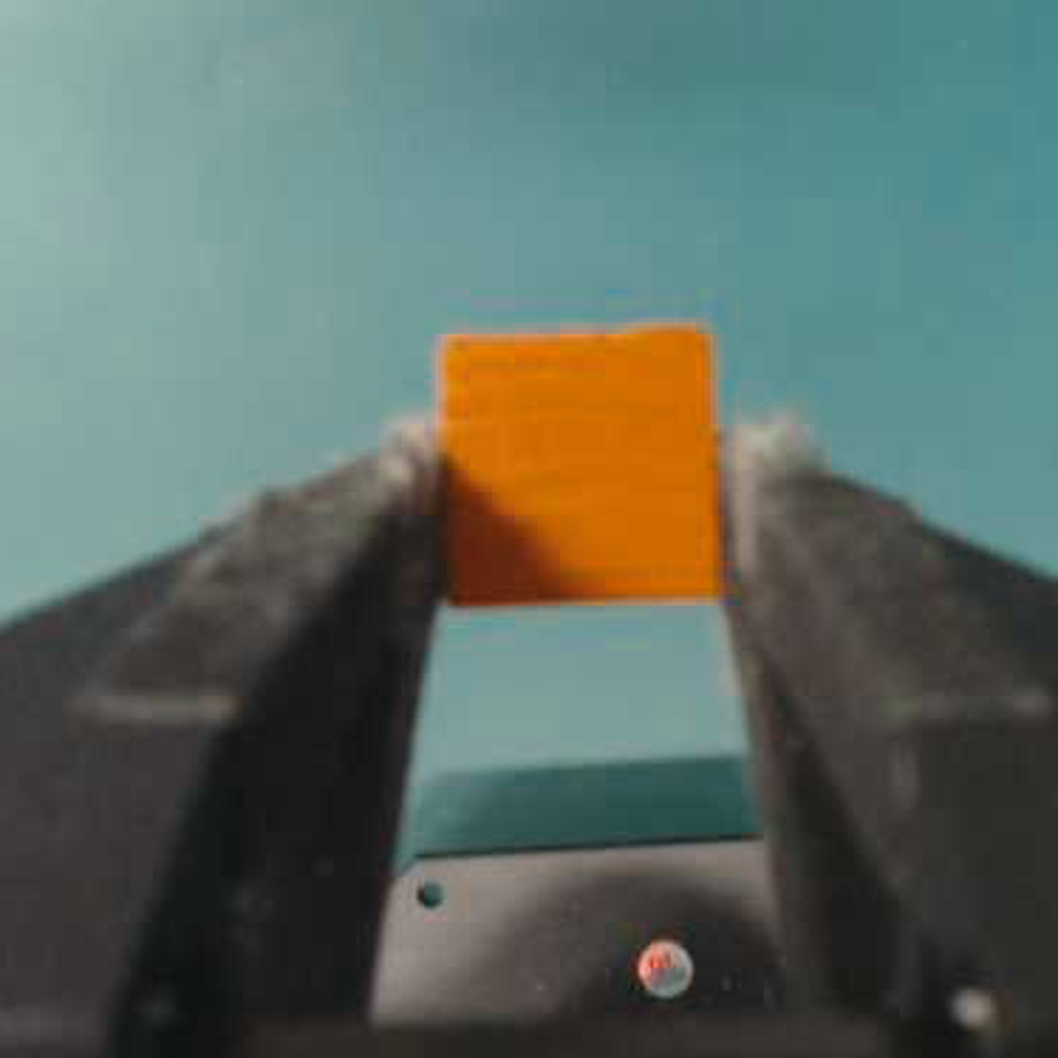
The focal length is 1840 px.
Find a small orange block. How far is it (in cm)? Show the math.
Pixel: (578, 434)
Endpoints: (444, 471), (715, 459)
Span in the image = √((715 − 444)² + (471 − 459)²) = 271 px
Physical span ≈ 2.3 cm
Distance from the camera = focal length × physical span ÷ span in the image = 1840 × 2.3 ÷ 271 = 15.6 cm
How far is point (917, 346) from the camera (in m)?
0.38
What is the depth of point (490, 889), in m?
0.36
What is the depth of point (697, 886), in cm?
35.6
